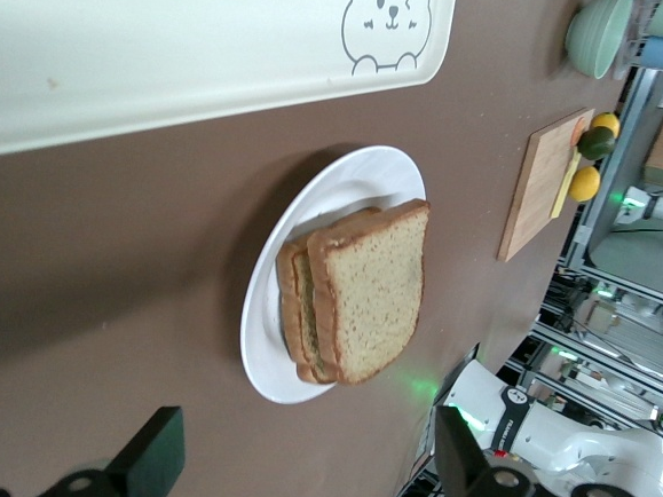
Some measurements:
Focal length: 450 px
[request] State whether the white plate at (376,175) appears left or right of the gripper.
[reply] I'm going with right.
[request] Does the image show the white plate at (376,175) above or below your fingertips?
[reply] The white plate at (376,175) appears above the fingertips in the image.
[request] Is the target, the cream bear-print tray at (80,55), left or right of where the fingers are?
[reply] It's left for the cream bear-print tray at (80,55).
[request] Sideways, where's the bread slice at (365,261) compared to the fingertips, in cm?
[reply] Roughly 3 centimetres right.
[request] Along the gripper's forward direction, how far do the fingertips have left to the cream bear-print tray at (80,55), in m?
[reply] Something like 0.03 metres.
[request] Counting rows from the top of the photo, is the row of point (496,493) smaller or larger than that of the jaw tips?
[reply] The row number is larger for point (496,493).
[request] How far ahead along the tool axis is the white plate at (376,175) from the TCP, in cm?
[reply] 21 centimetres in the pointing direction.
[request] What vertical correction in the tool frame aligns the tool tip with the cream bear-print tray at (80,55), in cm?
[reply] Move the gripper 14 centimetres up.
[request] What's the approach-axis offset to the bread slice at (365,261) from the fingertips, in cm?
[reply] That'd be 17 centimetres.
